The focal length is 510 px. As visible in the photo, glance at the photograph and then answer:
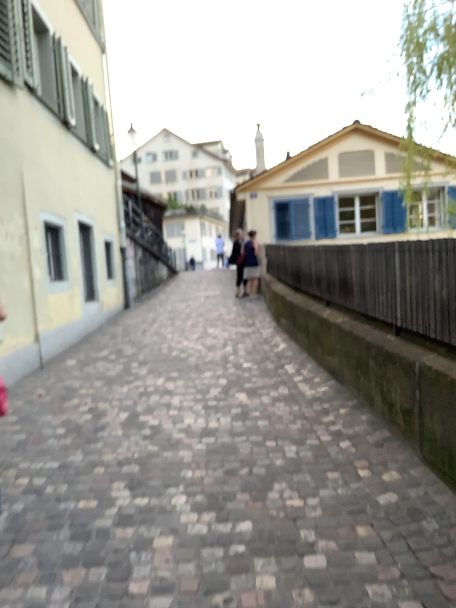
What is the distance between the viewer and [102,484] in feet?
9.73

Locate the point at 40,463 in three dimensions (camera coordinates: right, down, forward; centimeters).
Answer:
(-118, 105, 325)

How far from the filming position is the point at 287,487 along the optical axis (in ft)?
9.45

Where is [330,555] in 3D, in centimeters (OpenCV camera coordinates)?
(45, 114, 227)

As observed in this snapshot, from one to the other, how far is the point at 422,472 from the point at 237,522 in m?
1.13

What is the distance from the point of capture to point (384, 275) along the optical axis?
147 inches

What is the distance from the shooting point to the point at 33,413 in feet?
13.6

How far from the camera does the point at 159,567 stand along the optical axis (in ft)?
7.24

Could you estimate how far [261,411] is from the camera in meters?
4.11

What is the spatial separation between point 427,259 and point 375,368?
105cm

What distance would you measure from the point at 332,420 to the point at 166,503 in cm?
157

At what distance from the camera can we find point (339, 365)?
4758 mm

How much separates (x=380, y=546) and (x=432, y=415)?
0.91 meters

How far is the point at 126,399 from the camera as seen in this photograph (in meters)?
4.49

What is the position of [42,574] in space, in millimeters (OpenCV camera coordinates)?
(-782, 1178, 2186)

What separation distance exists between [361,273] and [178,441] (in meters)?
2.01

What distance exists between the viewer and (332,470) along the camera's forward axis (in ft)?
10.0

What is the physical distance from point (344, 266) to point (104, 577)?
3363mm
